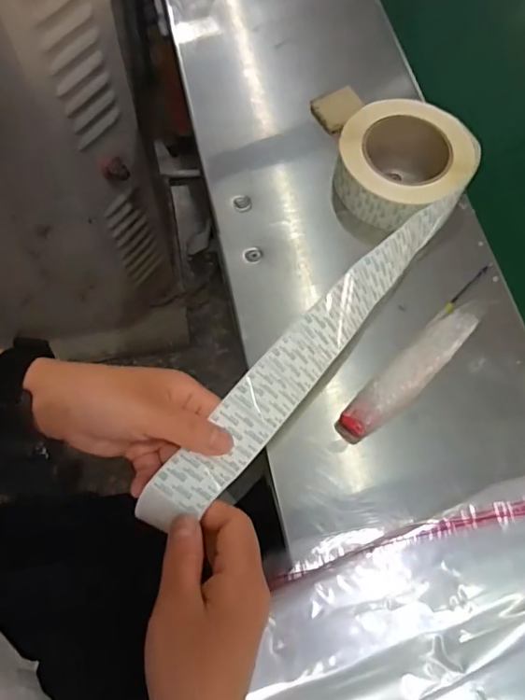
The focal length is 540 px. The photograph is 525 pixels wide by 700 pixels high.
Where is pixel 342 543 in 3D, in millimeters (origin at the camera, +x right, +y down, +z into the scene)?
(57, 138, 387)

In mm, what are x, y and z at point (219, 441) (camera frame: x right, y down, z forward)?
(-26, 57, 334)

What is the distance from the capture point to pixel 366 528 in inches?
15.36

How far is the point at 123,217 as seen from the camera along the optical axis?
922 mm

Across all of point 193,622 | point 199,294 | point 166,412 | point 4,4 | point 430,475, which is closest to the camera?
point 193,622

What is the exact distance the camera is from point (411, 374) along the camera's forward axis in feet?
1.387

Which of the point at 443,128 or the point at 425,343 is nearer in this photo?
the point at 425,343

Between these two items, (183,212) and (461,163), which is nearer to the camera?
(461,163)

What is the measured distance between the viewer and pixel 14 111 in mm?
651

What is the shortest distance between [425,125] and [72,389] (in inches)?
15.32

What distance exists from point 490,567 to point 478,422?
10.8cm

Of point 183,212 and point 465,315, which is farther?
point 183,212

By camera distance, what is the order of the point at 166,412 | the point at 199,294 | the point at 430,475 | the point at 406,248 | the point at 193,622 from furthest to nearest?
the point at 199,294, the point at 406,248, the point at 430,475, the point at 166,412, the point at 193,622

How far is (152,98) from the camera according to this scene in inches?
54.87

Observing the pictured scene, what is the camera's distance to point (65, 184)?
0.768 metres

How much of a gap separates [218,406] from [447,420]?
19.1cm

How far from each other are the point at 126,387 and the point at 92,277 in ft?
2.361

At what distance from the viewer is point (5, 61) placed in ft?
1.929

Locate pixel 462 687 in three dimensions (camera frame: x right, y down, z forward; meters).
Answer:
(0.129, 0.218, 0.350)

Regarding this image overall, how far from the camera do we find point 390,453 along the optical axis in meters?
0.416

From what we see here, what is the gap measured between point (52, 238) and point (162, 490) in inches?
24.97

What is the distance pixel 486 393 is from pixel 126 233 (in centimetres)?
71.1

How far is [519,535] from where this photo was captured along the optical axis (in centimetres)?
38.5
